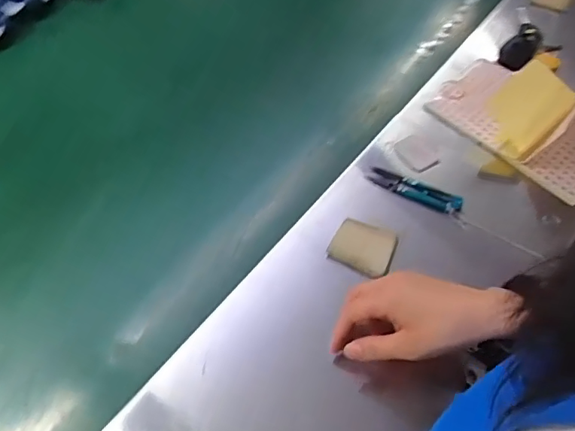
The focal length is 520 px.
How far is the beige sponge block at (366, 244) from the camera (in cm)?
53.9
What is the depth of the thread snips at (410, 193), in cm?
57.9
